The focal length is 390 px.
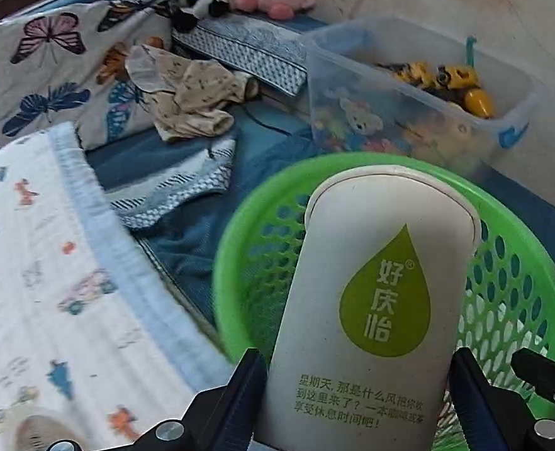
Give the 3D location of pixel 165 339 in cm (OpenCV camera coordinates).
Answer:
(-7.3, 7.0, 23.3)

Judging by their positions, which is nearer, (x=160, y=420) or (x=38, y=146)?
(x=160, y=420)

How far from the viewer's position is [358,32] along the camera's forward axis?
80.9 cm

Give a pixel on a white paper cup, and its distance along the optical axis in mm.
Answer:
[374, 307], 97 mm

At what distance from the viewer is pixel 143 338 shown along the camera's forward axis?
0.23 metres

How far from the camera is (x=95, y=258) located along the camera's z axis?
11.00 inches

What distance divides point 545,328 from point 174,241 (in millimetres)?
592

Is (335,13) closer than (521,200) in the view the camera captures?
No

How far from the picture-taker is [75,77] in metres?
0.88

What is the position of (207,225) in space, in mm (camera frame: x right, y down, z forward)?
(-127, -1, 700)

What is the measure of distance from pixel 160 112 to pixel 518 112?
78.2 centimetres

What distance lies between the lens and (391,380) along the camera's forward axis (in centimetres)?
9.2

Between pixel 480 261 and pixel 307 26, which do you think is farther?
pixel 307 26

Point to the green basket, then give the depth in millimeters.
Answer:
[538, 283], 268 millimeters

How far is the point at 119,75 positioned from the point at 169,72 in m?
0.14

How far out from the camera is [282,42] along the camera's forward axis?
2.865ft

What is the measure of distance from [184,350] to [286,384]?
0.469 ft

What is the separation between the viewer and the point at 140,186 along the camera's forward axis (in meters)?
0.80

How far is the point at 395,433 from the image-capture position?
3.45 inches
